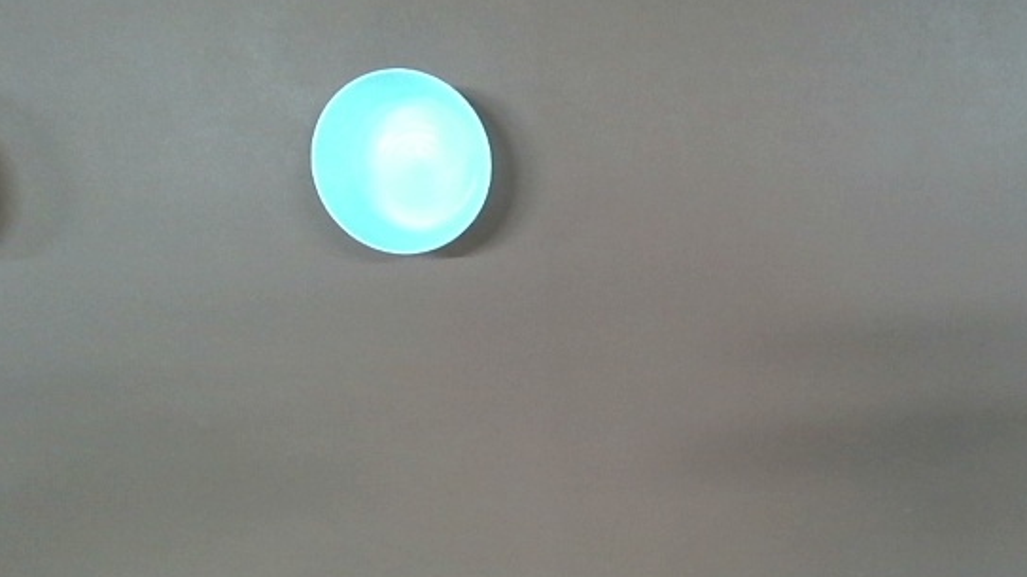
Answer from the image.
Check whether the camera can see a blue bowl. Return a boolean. True
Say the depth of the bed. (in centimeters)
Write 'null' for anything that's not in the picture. null
